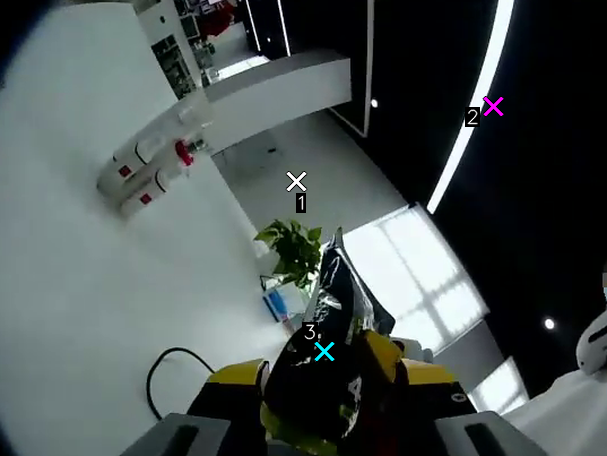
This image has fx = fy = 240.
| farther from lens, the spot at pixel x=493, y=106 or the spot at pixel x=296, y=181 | spot at pixel x=296, y=181 |
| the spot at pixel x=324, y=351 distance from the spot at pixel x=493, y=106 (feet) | 8.0 |
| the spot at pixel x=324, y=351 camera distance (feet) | 0.3 |
